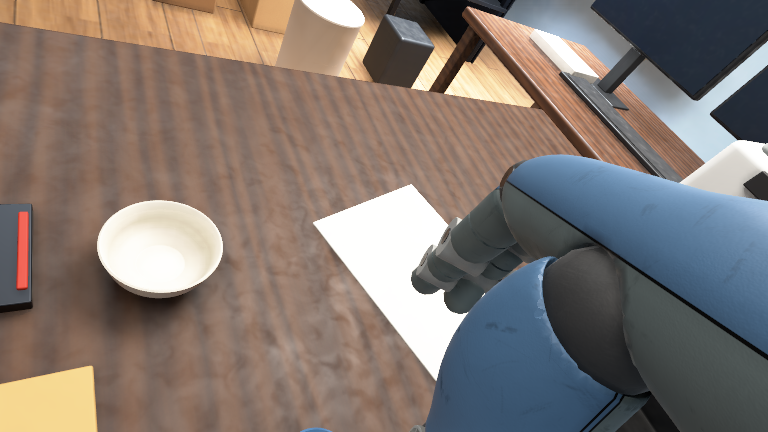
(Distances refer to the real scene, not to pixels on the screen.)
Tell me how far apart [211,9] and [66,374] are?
2327 mm

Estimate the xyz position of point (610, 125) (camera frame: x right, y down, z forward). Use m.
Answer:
(0.901, -0.360, 1.707)

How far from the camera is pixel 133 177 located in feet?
1.954

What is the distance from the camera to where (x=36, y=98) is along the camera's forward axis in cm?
60.6

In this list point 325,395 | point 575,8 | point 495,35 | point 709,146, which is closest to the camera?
point 325,395

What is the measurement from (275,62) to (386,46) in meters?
0.646

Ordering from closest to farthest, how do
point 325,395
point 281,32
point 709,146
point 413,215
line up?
point 325,395
point 413,215
point 281,32
point 709,146

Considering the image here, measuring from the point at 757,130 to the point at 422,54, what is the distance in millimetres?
1613

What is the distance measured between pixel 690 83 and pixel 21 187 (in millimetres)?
2107

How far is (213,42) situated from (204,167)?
70.12 inches

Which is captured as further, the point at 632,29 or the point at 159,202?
the point at 632,29

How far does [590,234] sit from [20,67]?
2.657 ft

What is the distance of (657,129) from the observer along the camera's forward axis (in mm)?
2062

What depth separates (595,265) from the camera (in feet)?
0.351

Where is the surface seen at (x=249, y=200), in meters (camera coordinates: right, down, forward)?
(-0.207, -0.024, 0.661)

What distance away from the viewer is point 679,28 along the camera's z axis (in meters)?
1.736

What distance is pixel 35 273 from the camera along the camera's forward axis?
1.531 feet

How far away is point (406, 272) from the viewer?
2.318ft

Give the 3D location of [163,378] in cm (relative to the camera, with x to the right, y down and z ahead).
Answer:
(-23.5, 17.3, 45.8)

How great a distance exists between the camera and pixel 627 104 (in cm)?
210.7

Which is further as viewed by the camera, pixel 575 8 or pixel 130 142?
pixel 575 8

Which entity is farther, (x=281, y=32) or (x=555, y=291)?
(x=281, y=32)

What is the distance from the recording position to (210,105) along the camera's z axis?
0.755 m
